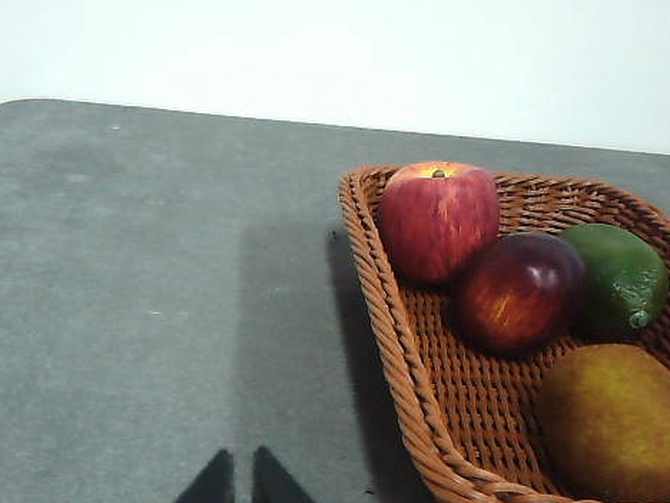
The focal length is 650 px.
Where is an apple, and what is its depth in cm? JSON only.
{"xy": [437, 218], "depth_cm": 36.5}
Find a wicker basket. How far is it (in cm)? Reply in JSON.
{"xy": [448, 440], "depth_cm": 21.1}
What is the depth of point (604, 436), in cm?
25.0
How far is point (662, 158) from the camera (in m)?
0.70
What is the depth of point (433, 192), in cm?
36.6
